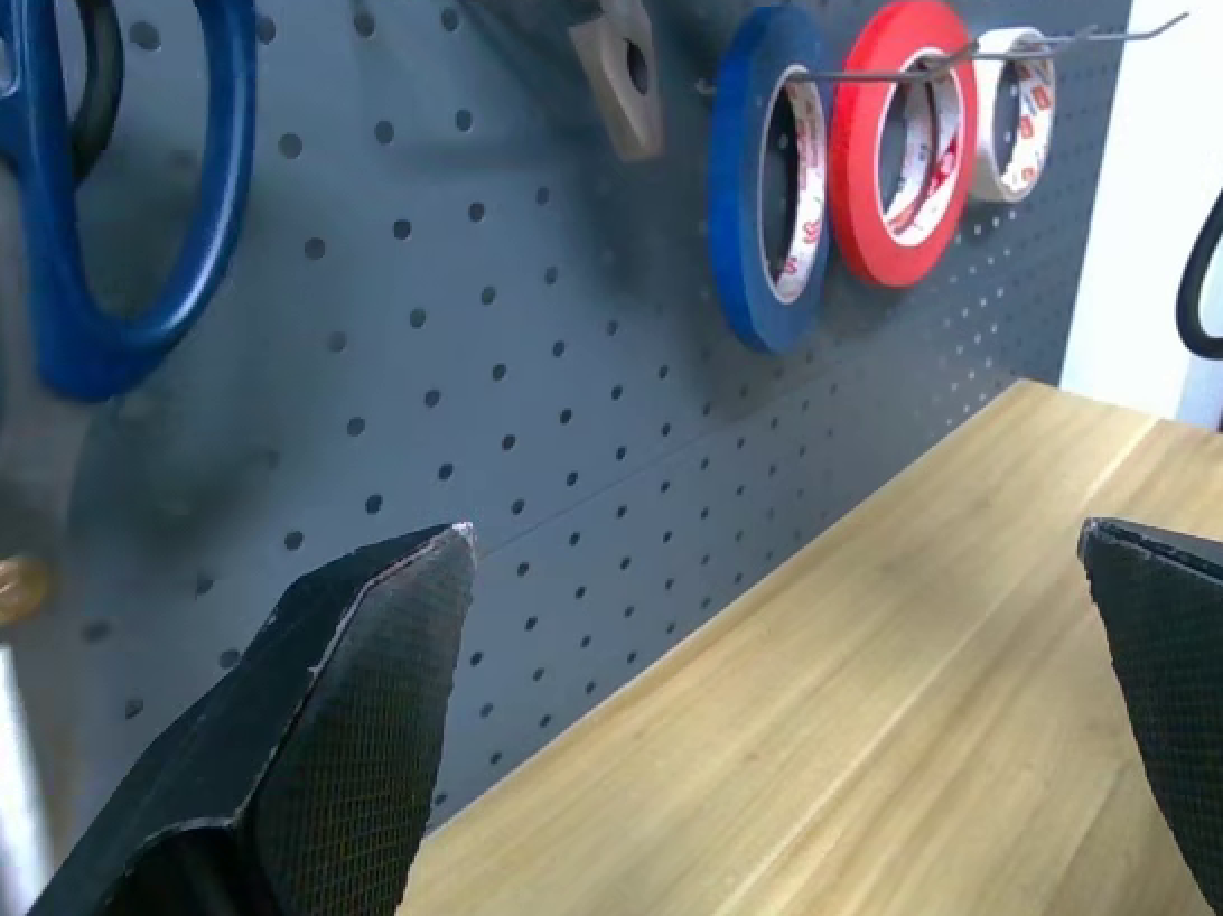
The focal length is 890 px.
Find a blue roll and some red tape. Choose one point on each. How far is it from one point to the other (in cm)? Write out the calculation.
Blue roll: at (771, 310), depth ≈ 33.5 cm
Red tape: at (890, 249), depth ≈ 40.2 cm
Gap across the image ≈ 7.3 cm
Depth gap = 40.2 − 33.5 = 6.7 cm
Distance = √(gap across the image² + depth gap²) = √(7.3² + 6.7²) = 9.9 cm
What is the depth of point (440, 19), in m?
0.22
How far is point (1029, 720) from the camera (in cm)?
34.8
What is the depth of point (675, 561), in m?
0.38
